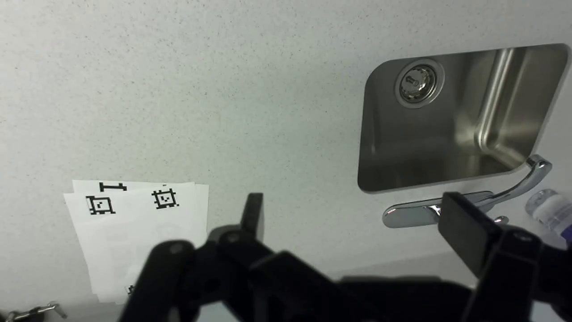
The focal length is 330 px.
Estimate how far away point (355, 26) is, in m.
0.48
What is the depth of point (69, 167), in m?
0.53
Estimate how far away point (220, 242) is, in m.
0.11
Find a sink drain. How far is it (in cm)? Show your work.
Location: (420, 82)
Opposite edges: (400, 102), (438, 64)
Apparent size = sqrt((438 - 400)^2 + (102 - 64)^2) = 54 px
True size ≈ 11.3 cm
Distance = focal length * true size / apparent size = 330 * 11.3 / 54 = 69.1 cm
